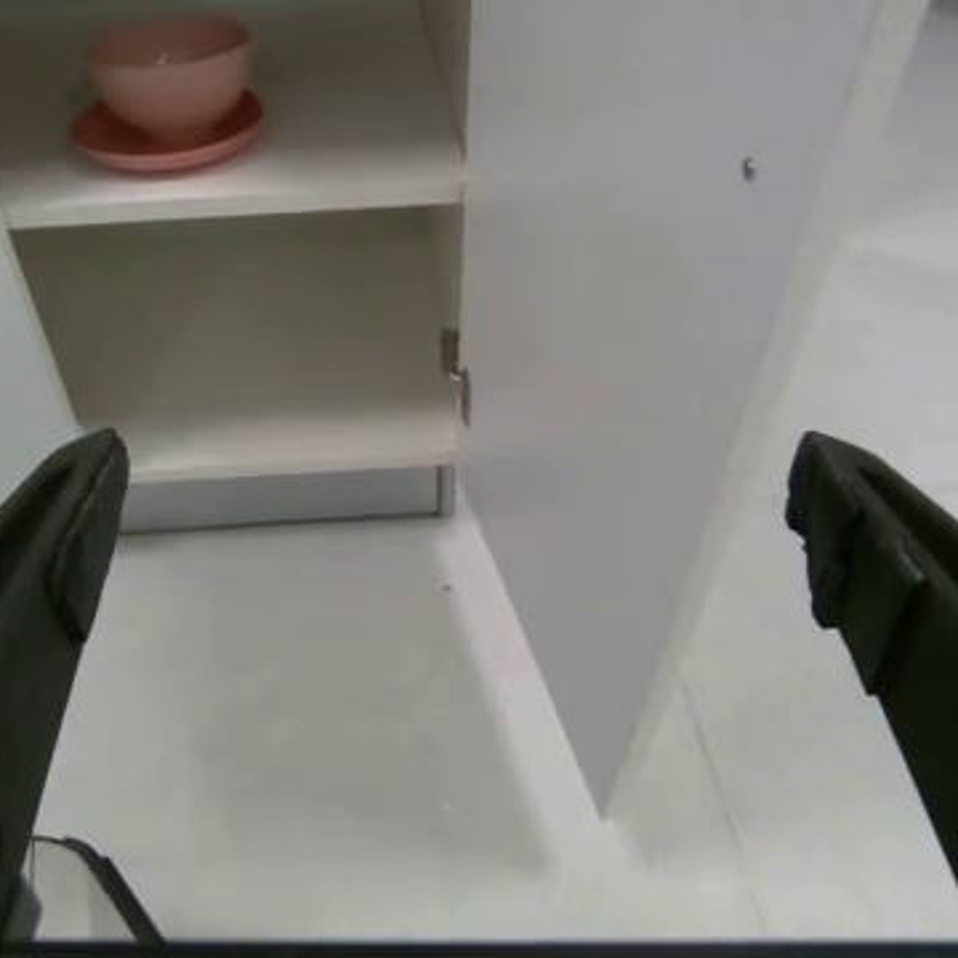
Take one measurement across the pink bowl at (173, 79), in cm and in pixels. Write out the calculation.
Actual span ~ 12.0 cm
Edge pixels: (94, 79), (246, 79)
Span in pixels = 246 - 94 = 152 px
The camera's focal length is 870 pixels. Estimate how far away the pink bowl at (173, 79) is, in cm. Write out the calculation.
Distance = focal length * actual span / span in pixels = 870 * 12.0 / 152 = 68.7 cm
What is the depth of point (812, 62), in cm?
27.6
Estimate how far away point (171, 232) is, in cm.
108.3
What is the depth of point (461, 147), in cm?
70.2
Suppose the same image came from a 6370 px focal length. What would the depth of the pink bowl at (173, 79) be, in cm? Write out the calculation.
Distance = focal length * actual span / span in pixels = 6370 * 12.0 / 152 = 502.9 cm
